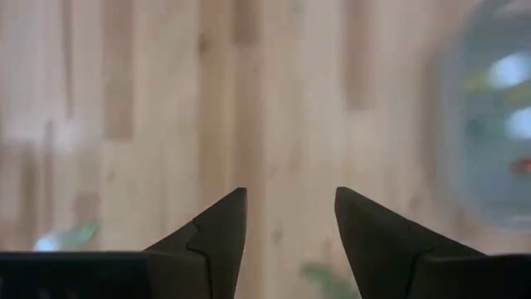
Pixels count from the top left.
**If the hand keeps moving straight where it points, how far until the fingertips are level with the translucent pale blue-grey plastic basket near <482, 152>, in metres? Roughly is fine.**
~0.18 m

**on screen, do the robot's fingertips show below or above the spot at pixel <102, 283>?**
Above

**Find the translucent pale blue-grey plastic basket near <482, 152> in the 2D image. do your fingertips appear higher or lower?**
Lower

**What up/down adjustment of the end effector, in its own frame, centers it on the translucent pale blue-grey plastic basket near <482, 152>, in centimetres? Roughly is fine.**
Down by 5 cm

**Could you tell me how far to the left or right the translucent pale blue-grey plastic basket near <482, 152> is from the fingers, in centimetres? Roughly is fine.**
Right by 23 cm

